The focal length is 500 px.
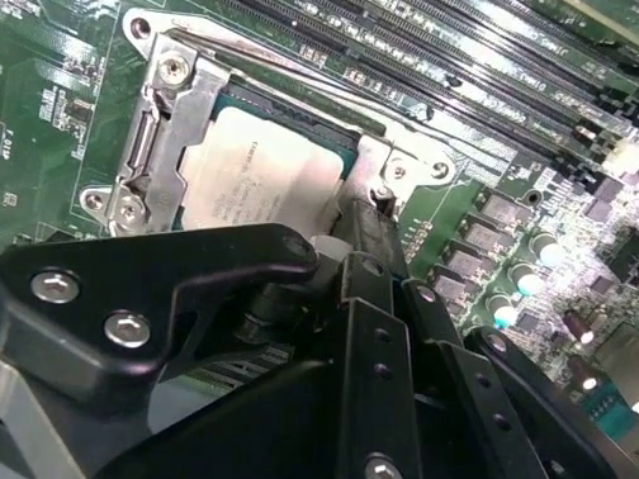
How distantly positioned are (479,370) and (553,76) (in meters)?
0.092

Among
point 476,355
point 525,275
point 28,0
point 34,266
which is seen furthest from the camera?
point 525,275

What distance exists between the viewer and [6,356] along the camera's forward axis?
6.8cm

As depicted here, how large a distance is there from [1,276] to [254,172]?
90 mm

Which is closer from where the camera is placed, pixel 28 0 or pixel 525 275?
pixel 28 0

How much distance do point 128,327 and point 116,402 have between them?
1.0cm

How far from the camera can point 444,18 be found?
0.136 metres

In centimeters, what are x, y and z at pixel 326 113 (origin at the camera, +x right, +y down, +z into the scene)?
(0.2, -3.6, 14.7)

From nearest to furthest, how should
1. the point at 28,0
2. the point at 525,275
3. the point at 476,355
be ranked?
the point at 476,355, the point at 28,0, the point at 525,275

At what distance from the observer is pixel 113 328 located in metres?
0.069

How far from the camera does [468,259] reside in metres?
0.163

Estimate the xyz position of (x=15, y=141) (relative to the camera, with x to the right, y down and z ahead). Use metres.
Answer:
(-0.094, -0.030, 0.157)

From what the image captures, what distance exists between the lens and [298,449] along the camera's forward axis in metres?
0.069

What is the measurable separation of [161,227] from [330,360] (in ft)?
0.306

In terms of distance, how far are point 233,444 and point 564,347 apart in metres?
0.161

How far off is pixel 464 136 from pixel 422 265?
4.6 centimetres

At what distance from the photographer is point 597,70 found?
14.0 centimetres

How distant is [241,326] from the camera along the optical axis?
10.6 cm

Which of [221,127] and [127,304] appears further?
[221,127]

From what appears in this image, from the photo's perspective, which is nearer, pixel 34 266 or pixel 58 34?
pixel 34 266

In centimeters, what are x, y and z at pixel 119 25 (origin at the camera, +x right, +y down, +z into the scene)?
(-5.5, -5.9, 14.1)

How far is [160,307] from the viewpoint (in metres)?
0.076

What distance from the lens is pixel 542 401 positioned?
0.332ft
